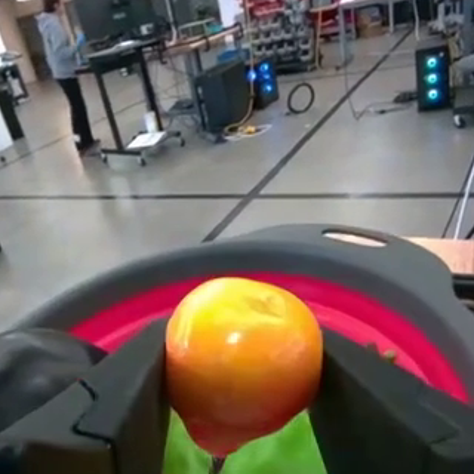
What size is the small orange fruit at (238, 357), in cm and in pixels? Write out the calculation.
Actual size ≈ 3.1 cm
Edge pixels: (167, 393), (315, 319)
Apparent size = √((315 − 167)² + (393 − 319)²) = 165 px
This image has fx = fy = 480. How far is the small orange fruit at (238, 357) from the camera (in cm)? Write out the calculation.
Depth = focal length × actual size ÷ apparent size = 480 × 3.1 ÷ 165 = 9.0 cm
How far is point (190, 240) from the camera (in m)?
2.693
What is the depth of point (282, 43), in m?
5.326
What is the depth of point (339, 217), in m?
2.550
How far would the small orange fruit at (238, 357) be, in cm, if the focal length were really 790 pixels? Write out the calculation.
Depth = focal length × actual size ÷ apparent size = 790 × 3.1 ÷ 165 = 14.8 cm
